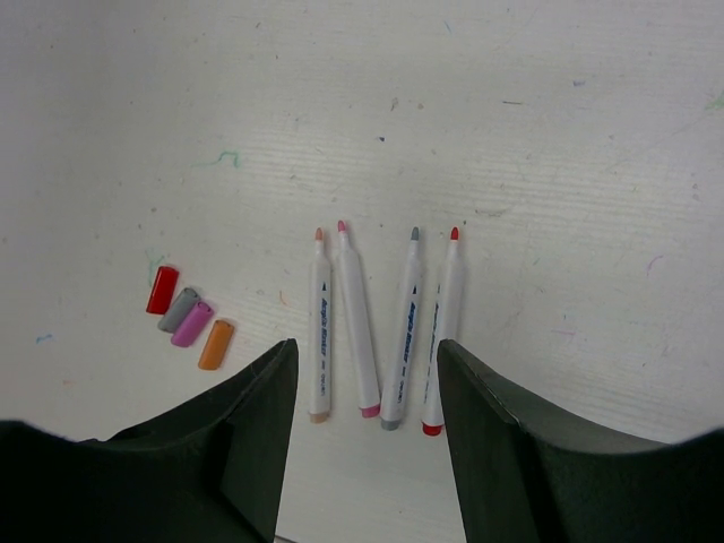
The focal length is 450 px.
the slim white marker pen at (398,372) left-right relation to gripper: right
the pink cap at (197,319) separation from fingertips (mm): 167
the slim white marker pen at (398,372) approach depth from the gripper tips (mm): 36
